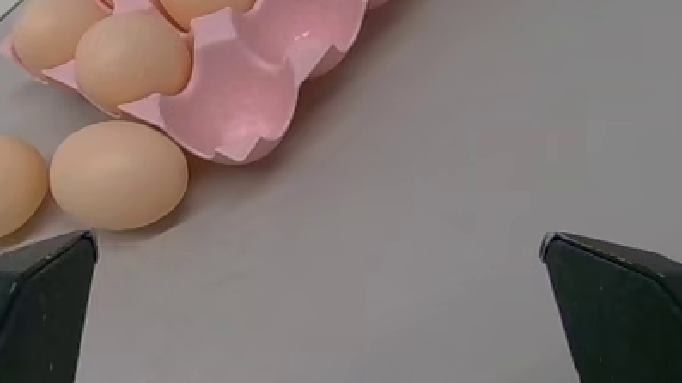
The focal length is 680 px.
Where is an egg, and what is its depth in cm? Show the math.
Pixel: (115, 170)
Edge pixels: (50, 176), (188, 176)
Span in the image = 188 - 50 = 138 px
Real span ≈ 4.8 cm
Distance = focal length · real span / span in the image = 680 · 4.8 / 138 = 23.7 cm
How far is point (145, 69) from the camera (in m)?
0.25
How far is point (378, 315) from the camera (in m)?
0.20
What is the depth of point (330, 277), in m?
0.22
